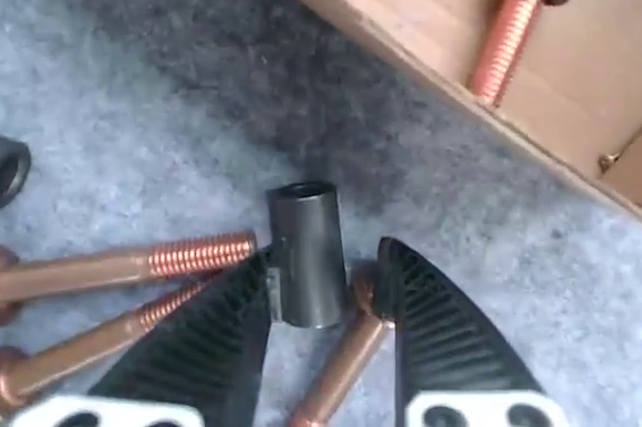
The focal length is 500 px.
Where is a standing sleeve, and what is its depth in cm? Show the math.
Location: (304, 227)
Edges: (297, 183), (312, 327)
Size in pixels = sqrt((312 - 297)^2 + (327 - 183)^2) = 145 px
Physical size: about 3.3 cm
Depth = focal length * physical size / size in pixels = 500 * 3.3 / 145 = 11.4 cm
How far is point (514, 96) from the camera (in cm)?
12.6
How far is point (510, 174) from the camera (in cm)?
13.2
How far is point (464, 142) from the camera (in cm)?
13.0
